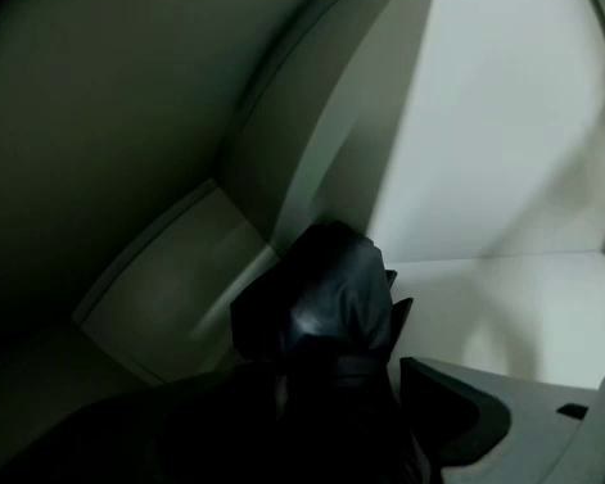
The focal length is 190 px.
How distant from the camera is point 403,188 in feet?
0.425

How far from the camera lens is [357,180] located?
0.152m

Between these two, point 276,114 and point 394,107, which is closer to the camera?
point 394,107

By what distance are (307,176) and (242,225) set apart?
0.180 metres

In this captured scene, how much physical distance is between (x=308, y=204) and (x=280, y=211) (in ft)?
0.176

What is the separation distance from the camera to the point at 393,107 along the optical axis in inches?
3.90

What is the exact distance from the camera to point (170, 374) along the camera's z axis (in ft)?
0.748

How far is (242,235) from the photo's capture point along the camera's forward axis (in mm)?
325

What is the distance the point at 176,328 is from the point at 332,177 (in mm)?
287

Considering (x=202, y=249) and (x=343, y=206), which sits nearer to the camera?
(x=343, y=206)

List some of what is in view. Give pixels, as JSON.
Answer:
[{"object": "pale locker floor", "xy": [531, 301]}, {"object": "black folded umbrella", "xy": [325, 306]}]

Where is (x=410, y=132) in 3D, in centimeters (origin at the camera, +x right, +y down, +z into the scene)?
(6.3, -7.0, 10.2)

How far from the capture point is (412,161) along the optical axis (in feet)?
0.370

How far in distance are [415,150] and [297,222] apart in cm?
16.3

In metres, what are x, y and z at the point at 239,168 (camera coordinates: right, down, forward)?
(-0.081, -0.094, 0.246)

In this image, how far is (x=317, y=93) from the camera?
0.405 feet

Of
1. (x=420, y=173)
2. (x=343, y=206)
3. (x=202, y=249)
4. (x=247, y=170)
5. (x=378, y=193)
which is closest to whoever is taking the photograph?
(x=420, y=173)

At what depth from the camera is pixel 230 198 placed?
1.037ft
